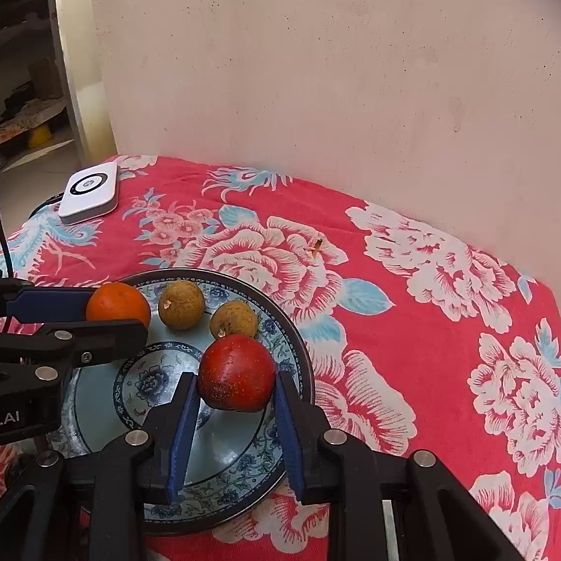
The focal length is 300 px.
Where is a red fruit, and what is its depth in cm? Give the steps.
Position in the image: (235, 368)
Edges: (233, 410), (240, 334)
Size in the image = sqrt((240 - 233)^2 + (410 - 334)^2) = 76 px
Physical size: about 3.0 cm
Depth = focal length * physical size / size in the image = 300 * 3.0 / 76 = 11.8 cm
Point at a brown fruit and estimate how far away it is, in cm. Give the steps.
Position in the image: (181, 302)
Edges: (181, 280), (181, 329)
Size in the image = 329 - 280 = 49 px
Physical size: about 2.7 cm
Depth = focal length * physical size / size in the image = 300 * 2.7 / 49 = 16.5 cm
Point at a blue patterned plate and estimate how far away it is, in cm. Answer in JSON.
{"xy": [235, 465], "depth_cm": 12.2}
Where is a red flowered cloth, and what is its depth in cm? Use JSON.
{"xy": [439, 348], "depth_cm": 16.1}
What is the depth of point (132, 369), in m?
0.155
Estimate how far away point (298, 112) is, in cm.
22.4
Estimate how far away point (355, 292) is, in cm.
19.1
